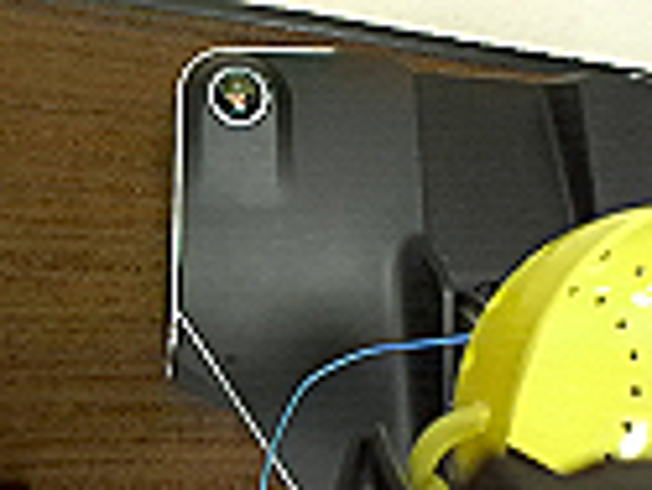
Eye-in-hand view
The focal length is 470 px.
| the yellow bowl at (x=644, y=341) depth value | 5.9 inches |
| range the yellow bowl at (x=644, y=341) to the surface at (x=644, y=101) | 19.6 inches |
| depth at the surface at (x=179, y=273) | 16.4 inches |
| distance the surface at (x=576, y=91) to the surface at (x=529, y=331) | 19.5 inches |
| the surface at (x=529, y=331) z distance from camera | 4.8 inches |
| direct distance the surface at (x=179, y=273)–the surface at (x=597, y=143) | 17.8 inches |
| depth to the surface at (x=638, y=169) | 20.1 inches |
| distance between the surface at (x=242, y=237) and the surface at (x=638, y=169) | 17.1 inches |
